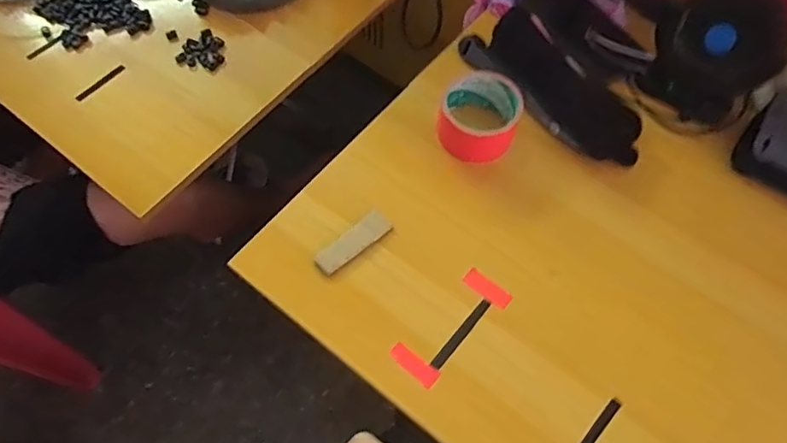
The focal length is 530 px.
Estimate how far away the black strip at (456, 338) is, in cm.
49.4
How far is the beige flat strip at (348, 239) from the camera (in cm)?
52.9
